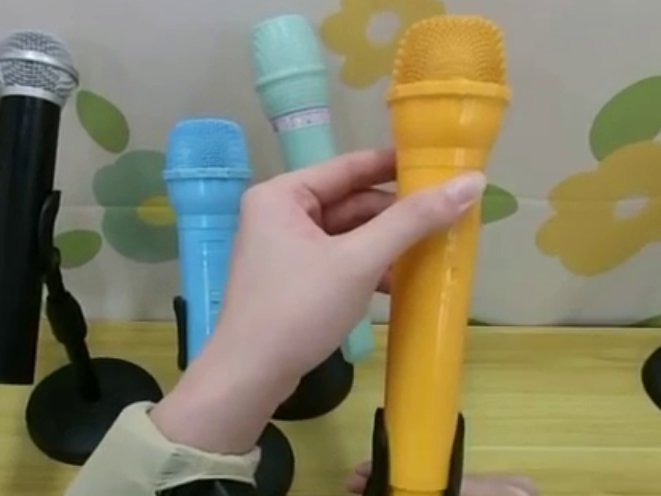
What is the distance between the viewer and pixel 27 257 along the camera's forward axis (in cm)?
42.0

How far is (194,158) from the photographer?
395mm

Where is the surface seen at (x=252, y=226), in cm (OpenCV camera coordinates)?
(-3.3, -0.9, 30.9)

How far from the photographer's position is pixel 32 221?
42.4cm

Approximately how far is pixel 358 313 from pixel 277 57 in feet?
0.75

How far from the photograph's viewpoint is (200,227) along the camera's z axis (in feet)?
1.31

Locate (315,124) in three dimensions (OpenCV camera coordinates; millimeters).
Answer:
(-11, -81, 464)

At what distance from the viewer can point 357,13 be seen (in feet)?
1.64

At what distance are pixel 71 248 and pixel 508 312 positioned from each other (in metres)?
0.40

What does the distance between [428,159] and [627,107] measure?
320 millimetres

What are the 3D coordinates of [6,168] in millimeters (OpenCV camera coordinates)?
(-188, -51, 424)

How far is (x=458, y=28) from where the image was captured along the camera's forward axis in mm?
303

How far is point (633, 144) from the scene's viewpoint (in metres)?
0.60

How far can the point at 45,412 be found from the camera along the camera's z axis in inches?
22.18

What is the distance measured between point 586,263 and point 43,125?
0.47 meters

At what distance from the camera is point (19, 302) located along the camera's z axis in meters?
0.41

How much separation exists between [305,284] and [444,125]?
0.09 meters
